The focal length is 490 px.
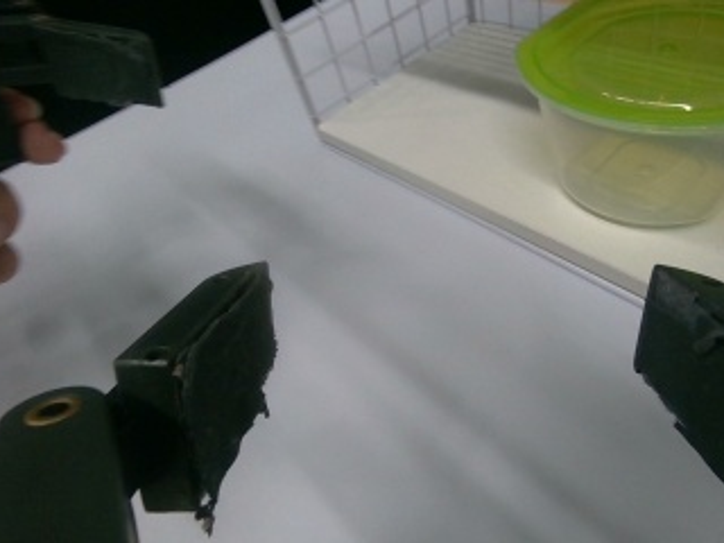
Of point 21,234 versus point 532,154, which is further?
point 21,234

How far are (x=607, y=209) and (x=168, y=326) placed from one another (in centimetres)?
17.8

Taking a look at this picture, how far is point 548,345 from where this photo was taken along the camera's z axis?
0.185 meters

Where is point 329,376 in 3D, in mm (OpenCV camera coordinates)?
(-13, 43, 204)

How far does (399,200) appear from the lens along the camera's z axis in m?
0.267

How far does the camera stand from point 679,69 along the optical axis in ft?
0.533

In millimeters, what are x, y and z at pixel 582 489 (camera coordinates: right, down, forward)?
(70, 69, 149)

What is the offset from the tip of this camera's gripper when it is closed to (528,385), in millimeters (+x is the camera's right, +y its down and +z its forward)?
(42, 36, 66)

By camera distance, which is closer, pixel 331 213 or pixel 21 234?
pixel 331 213

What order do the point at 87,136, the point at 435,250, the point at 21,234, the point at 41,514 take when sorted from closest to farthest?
the point at 41,514 → the point at 435,250 → the point at 21,234 → the point at 87,136

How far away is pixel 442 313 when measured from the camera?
210mm

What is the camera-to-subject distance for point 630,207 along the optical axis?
184 mm

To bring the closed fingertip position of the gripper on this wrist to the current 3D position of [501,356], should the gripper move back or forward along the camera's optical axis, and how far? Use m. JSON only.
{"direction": "forward", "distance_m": 0.077}

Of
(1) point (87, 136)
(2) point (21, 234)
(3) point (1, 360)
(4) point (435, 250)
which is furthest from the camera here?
(1) point (87, 136)

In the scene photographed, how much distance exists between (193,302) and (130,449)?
0.022m

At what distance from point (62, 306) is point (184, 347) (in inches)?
10.15

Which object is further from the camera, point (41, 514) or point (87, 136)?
point (87, 136)

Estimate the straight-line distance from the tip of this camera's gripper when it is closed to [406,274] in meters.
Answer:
0.119

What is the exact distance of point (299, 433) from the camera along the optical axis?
0.627 feet

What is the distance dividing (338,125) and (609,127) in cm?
18.6

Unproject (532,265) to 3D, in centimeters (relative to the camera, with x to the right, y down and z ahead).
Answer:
(7.6, -0.3, 21.2)

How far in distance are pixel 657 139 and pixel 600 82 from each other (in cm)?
2.9

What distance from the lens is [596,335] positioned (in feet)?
0.596

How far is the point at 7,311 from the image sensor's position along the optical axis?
0.966ft

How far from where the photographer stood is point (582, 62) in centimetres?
17.8

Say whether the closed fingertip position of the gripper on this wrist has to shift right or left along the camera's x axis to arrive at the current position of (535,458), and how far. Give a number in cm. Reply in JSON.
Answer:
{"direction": "right", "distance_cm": 3.9}

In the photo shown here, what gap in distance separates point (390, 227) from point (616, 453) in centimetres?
14.8
